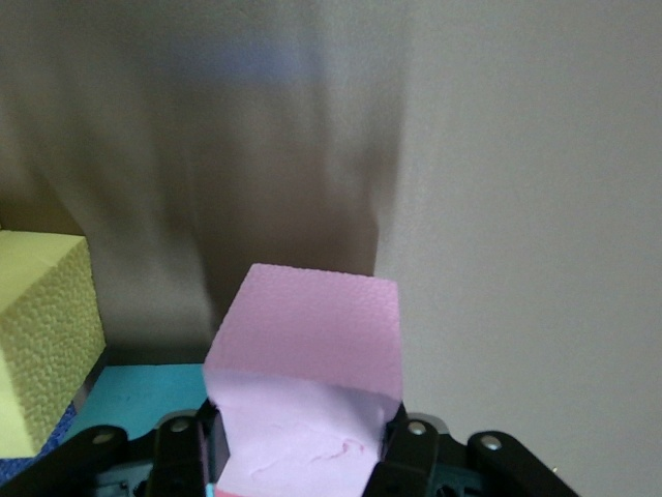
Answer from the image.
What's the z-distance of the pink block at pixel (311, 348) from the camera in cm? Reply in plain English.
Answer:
The estimated depth of the pink block at pixel (311, 348) from the camera is 12.5cm.
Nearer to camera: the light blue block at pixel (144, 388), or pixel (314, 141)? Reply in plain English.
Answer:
Between the light blue block at pixel (144, 388) and pixel (314, 141), the one that comes first in depth is pixel (314, 141).
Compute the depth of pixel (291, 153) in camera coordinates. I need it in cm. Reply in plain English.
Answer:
From the viewpoint of this photo, pixel (291, 153) is 15.7cm away.
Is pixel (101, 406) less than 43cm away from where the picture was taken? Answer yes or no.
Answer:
yes
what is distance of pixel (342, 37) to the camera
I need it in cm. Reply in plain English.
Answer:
The camera sees pixel (342, 37) at a depth of 14.0cm.
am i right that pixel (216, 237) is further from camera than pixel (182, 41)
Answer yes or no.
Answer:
yes
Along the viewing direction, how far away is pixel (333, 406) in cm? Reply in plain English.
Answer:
The depth of pixel (333, 406) is 11.8cm.
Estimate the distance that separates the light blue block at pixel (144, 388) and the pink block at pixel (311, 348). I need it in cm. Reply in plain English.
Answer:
The actual distance between the light blue block at pixel (144, 388) and the pink block at pixel (311, 348) is close to 10.6cm.
